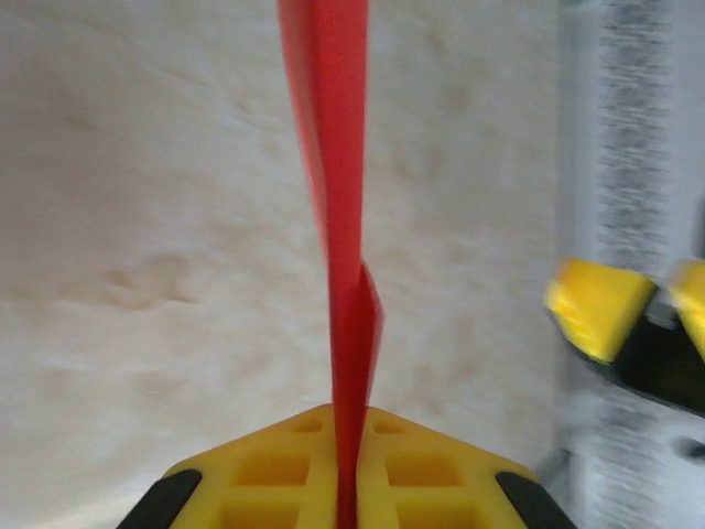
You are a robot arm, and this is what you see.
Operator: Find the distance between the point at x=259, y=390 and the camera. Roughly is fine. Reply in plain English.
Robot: Its depth is about 255 millimetres.
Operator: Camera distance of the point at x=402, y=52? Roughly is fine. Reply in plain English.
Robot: 343 millimetres, roughly.
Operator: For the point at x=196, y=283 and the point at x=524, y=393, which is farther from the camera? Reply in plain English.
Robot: Probably the point at x=524, y=393.
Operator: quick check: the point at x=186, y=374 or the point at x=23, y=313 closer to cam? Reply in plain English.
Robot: The point at x=23, y=313 is closest.
